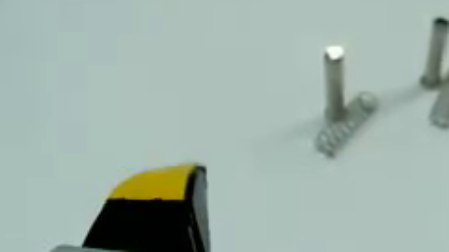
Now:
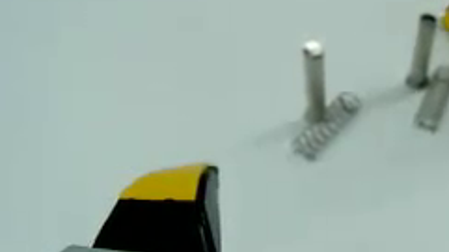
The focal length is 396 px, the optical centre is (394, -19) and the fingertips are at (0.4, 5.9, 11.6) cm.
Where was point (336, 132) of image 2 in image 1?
[354, 131]
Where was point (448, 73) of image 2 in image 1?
out of view
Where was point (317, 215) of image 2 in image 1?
[337, 209]
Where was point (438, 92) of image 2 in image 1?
out of view
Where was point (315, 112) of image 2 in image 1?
[335, 112]
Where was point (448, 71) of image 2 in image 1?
out of view
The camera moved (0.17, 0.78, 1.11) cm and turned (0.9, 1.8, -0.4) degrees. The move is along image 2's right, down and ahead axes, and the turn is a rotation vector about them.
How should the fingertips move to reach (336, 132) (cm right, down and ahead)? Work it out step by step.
Same point in image 1: (354, 131)
Lens distortion: too large to triangulate
Depth ~ 23.5 cm
Right of the camera ~ -3.7 cm
Down from the camera ~ 9.6 cm
From the fingertips = (right, down, depth) - fingertips = (-3.7, 9.6, 23.5) - (0.4, 5.9, 11.6) = (-4.1, 3.7, 11.9) cm
Between the fingers? no
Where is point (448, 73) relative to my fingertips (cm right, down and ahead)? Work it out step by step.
Same point in image 1: out of view, so can't triangulate
Depth ~ 28.0 cm
Right of the camera ~ 3.9 cm
Down from the camera ~ 6.7 cm
From the fingertips = (right, down, depth) - fingertips = (3.9, 6.7, 28.0) - (0.4, 5.9, 11.6) = (3.5, 0.8, 16.4) cm
Between the fingers? no
